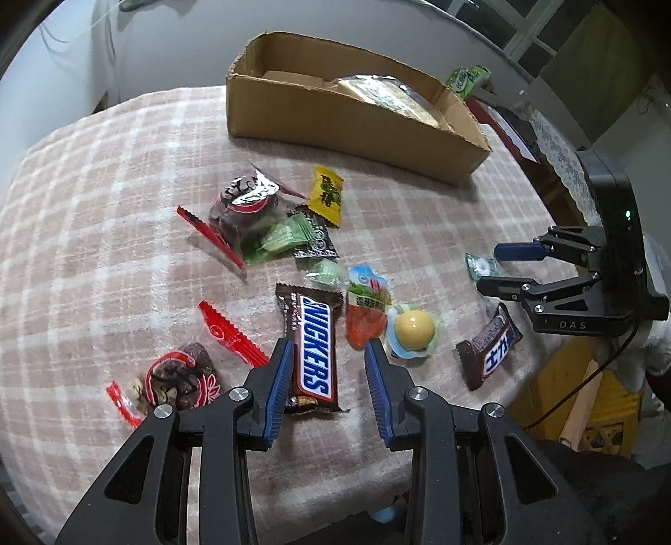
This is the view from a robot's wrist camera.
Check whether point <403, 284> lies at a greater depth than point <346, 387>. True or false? True
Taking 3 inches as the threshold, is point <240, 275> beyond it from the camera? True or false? True
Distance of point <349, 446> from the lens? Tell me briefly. 5.1 inches, roughly.
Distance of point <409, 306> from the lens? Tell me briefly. It's about 6.8 inches away.
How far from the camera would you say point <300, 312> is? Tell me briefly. Depth: 5.3 inches.
